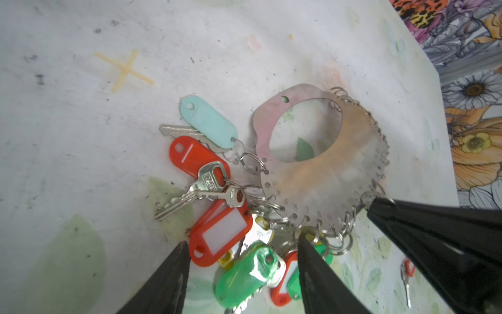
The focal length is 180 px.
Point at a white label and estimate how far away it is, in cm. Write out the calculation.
Position in the image: (227, 228)
Endpoints: (207, 245), (241, 217)
Span in pixels = √((241 - 207)² + (245 - 217)²) = 44 px
Actual span ≈ 2.9 cm
Depth = focal length · actual span / span in pixels = 180 · 2.9 / 44 = 11.9 cm
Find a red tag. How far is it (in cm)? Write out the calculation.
Position in the image: (190, 155)
Endpoints: (189, 174), (209, 149)
Span in pixels = √((209 - 189)² + (174 - 149)²) = 32 px
Actual span ≈ 2.1 cm
Depth = focal length · actual span / span in pixels = 180 · 2.1 / 32 = 11.8 cm
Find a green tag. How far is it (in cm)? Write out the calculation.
Position in the image: (255, 268)
Endpoints: (234, 265), (259, 288)
Span in pixels = √((259 - 234)² + (288 - 265)²) = 34 px
Actual span ≈ 2.3 cm
Depth = focal length · actual span / span in pixels = 180 · 2.3 / 34 = 12.2 cm
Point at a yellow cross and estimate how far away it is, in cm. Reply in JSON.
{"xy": [126, 70], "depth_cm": 11.3}
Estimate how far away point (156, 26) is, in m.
0.127
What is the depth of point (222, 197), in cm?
12.6
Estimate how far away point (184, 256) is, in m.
0.089
